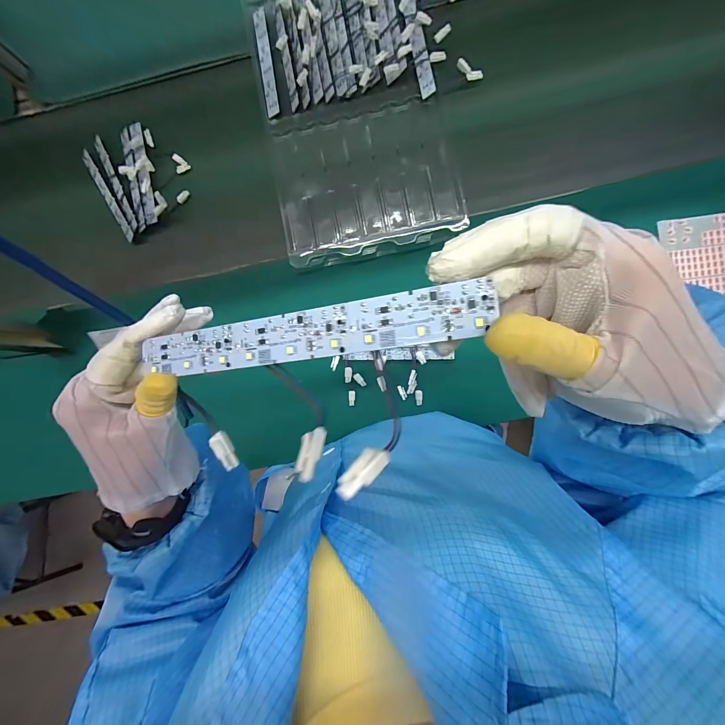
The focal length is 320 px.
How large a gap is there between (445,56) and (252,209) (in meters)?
0.457

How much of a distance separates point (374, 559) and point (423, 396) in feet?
1.282

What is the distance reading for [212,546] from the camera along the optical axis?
0.291m

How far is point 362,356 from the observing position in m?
0.567

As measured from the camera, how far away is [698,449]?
0.144m

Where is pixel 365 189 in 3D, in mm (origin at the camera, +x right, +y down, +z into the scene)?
(5, -307, 575)

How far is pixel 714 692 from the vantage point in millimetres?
148

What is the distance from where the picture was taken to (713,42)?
601 mm

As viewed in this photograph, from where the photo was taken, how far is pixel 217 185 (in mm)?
656

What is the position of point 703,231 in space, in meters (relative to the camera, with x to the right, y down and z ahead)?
(0.568, -0.219, 0.539)

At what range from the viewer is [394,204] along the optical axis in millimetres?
574

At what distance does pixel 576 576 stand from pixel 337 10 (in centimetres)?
85.6

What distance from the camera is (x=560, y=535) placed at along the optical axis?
0.726 ft

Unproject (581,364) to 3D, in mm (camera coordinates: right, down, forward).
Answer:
(82, 1, 121)

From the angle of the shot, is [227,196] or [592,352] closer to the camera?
[592,352]

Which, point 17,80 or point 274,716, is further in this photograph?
point 17,80

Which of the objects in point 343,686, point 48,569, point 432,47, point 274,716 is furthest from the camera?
point 48,569

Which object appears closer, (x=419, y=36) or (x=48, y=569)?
(x=419, y=36)

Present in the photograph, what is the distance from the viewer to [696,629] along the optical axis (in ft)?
0.547

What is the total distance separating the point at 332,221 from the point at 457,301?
0.510m

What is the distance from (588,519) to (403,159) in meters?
0.588

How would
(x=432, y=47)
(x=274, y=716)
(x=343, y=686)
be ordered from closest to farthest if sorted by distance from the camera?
(x=274, y=716), (x=343, y=686), (x=432, y=47)

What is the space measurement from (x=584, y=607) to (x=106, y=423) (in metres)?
0.291
